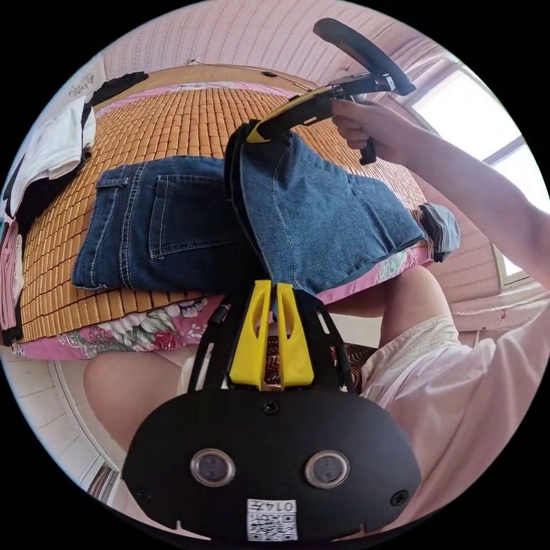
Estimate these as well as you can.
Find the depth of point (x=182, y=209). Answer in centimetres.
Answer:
20.1
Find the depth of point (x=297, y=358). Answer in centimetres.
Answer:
6.9
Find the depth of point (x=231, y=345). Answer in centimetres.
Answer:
7.2
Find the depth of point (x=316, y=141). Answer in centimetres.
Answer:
41.6
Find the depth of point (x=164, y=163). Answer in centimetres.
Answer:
19.7
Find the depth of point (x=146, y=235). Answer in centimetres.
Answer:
17.1
